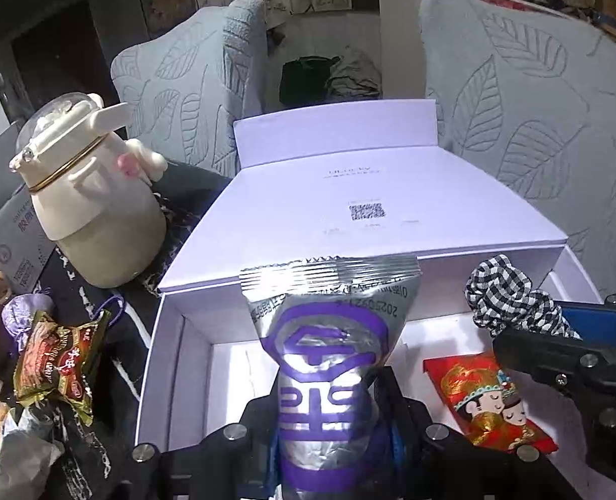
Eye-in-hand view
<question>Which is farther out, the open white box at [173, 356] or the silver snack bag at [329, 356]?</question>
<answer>open white box</answer>
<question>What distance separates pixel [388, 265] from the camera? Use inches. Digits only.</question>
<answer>4.1</answer>
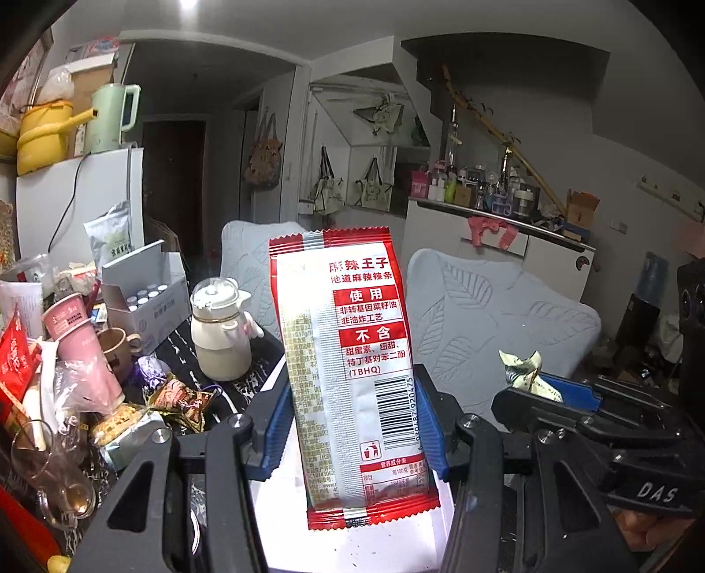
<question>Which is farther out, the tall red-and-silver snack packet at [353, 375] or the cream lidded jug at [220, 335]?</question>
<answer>cream lidded jug</answer>
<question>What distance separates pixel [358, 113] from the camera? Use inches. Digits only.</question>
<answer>76.3</answer>
